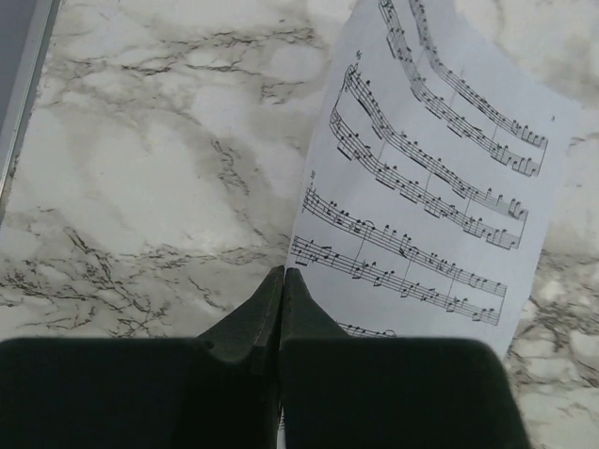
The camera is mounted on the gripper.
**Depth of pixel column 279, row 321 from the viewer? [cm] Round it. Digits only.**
9

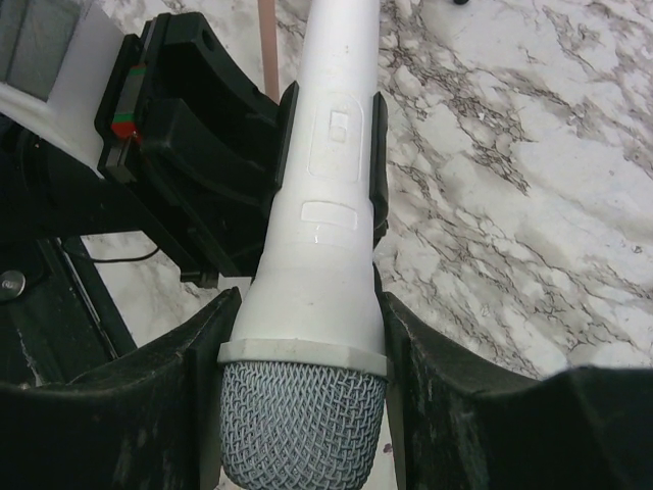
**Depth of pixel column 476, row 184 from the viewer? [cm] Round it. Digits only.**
38

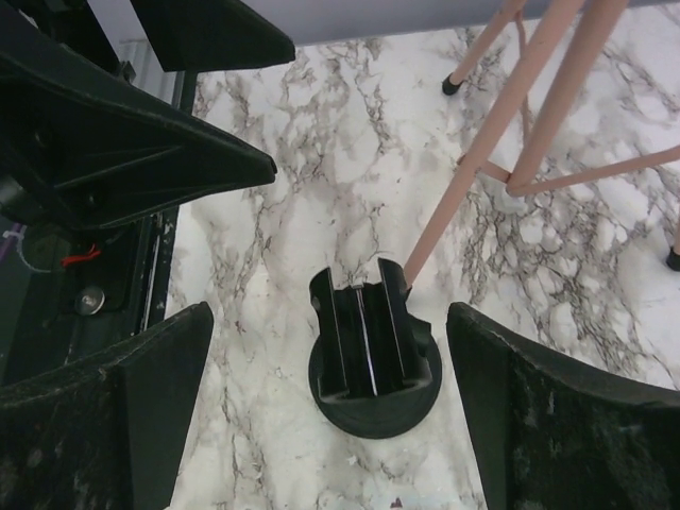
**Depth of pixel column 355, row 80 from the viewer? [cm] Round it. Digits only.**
50

